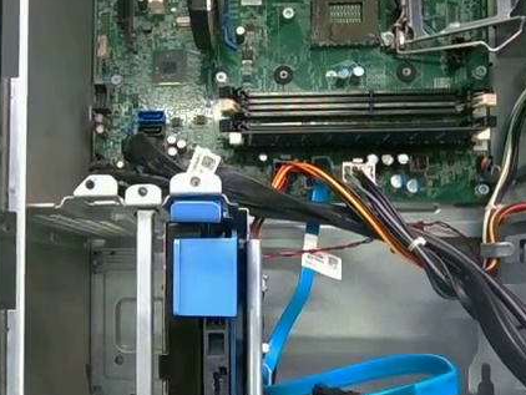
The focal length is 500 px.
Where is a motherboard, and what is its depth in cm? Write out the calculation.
Location: (261, 60)
Edges: (96, 70), (490, 82)
Apparent span = sqrt((490 - 96)^2 + (82 - 70)^2) = 394 px
Physical span: about 24.3 cm
Distance from the camera = focal length * physical span / apparent span = 500 * 24.3 / 394 = 30.8 cm
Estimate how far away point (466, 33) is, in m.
0.291
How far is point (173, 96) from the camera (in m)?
0.310
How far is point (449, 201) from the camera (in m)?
0.298
